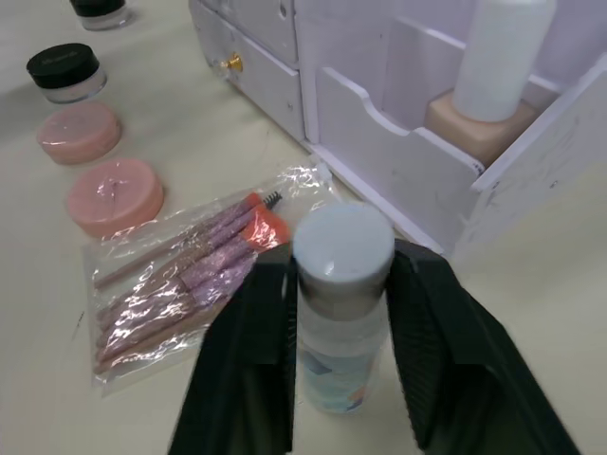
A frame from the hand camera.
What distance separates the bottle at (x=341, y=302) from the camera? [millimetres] 84 millimetres
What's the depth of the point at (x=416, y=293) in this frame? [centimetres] 7.4 centimetres
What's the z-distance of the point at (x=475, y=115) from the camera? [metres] 0.143 metres
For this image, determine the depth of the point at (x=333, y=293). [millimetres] 81 millimetres
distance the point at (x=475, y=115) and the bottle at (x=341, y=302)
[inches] 4.0 inches
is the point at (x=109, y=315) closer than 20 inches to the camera yes
